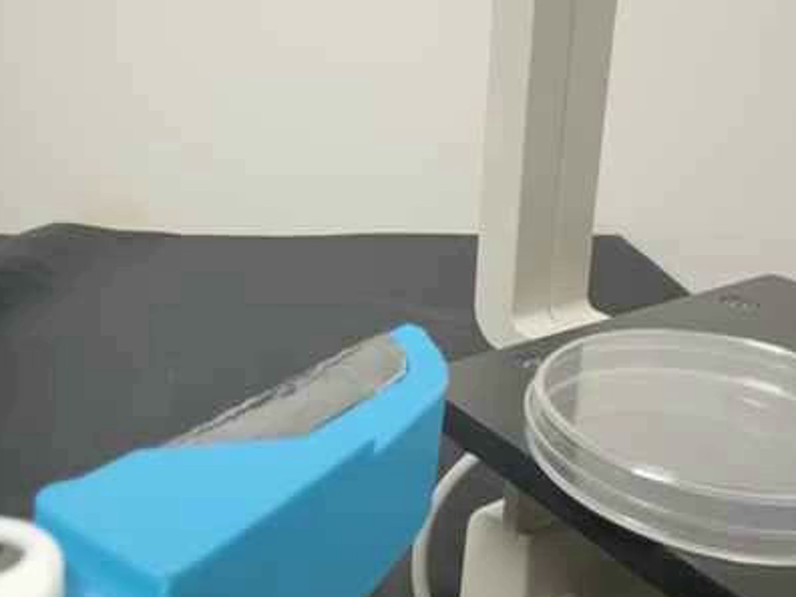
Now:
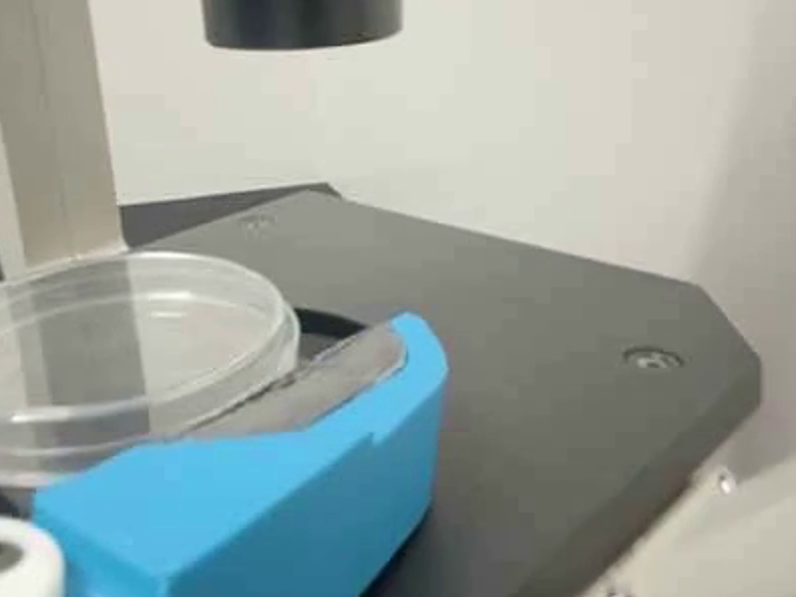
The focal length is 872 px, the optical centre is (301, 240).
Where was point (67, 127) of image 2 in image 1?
[567, 192]
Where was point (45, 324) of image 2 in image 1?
[629, 391]
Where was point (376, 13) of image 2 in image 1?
out of view
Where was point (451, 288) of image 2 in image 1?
out of view
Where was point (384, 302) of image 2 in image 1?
out of view
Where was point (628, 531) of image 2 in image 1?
out of view
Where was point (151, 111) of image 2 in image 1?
[473, 153]
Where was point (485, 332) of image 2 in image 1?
out of view
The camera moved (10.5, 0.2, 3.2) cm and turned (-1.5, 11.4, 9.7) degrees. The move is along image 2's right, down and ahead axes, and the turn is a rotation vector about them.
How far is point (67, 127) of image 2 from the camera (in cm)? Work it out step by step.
Same point in image 1: (567, 192)
Lens distortion: small
Corrected for the turn = (567, 192) rotated by (1.5, -11.4, -9.7) degrees = (374, 143)
Disparity in x = 374 - 67 = 307 px
Pixels from centre = 374 - 301 = 73 px
Depth = (focal length * move right - pixels from centre * move ahead) / disparity = (872 * 10.5 - 73 * 3.2) / 307 = (9156 - 233.6) / 307 = 8922.4 / 307 = 29.1 cm
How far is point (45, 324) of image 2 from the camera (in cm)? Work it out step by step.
Same point in image 1: (629, 391)
Lens distortion: small
Corrected for the turn = (629, 391) rotated by (1.5, -11.4, -9.7) degrees = (460, 320)
Disparity in x = 460 - 45 = 415 px
Pixels from centre = 460 - 301 = 159 px
Depth = (focal length * move right - pixels from centre * move ahead) / disparity = (872 * 10.5 - 159 * 3.2) / 415 = (9156 - 508.8) / 415 = 8647.2 / 415 = 20.8 cm
